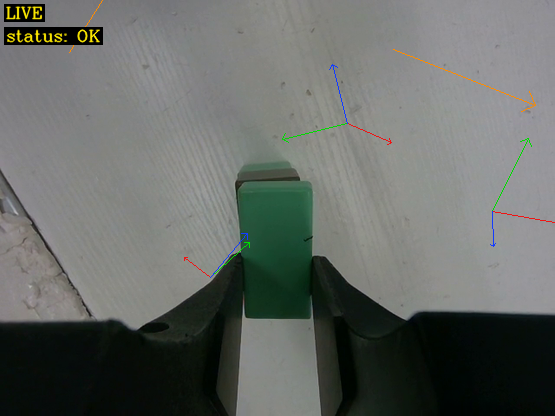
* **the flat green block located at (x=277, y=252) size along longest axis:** 5.9 cm.
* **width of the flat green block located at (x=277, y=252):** 2.9 cm.
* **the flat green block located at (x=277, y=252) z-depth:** 14.1 cm.
